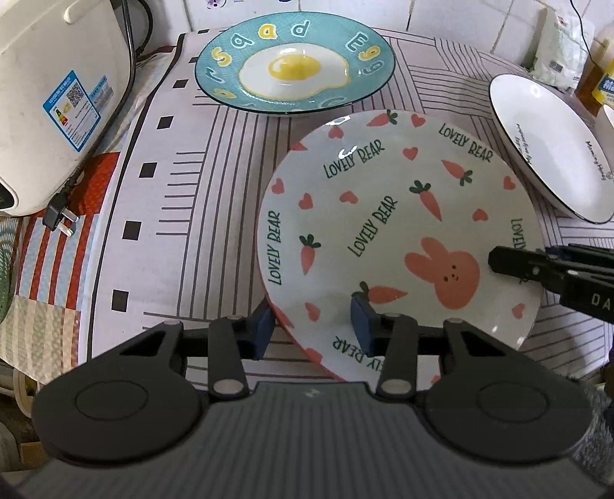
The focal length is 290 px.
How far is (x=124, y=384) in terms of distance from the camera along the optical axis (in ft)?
0.18

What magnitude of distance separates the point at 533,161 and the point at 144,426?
1.111 feet

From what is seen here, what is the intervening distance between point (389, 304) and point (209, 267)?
120 millimetres

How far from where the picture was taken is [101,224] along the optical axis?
0.664ft

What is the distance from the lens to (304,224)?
183 mm

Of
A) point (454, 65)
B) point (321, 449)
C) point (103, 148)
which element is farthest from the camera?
point (454, 65)

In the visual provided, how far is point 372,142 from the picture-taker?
0.651 ft

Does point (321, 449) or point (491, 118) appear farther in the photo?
point (491, 118)

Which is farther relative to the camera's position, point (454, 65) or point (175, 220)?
point (454, 65)

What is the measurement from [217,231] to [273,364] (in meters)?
0.10

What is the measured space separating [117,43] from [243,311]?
30.9cm

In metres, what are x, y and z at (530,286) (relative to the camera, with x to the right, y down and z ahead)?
(0.142, 0.029, 0.142)

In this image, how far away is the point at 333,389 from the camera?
6.1 centimetres

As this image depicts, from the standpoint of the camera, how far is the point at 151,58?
29.5 cm

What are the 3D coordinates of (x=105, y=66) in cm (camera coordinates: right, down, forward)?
(-20.6, -17.8, 19.5)

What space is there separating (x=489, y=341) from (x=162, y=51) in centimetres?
46.0

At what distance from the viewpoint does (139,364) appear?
64mm

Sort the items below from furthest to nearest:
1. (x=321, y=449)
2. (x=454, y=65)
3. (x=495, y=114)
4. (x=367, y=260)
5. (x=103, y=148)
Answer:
(x=454, y=65), (x=103, y=148), (x=495, y=114), (x=367, y=260), (x=321, y=449)

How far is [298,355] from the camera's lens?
0.17m

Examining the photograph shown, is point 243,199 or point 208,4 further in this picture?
point 208,4

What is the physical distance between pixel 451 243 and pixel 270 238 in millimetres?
121

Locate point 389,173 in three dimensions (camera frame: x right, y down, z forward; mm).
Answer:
(60, -50, 202)

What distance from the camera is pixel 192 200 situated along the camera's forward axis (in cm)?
20.9
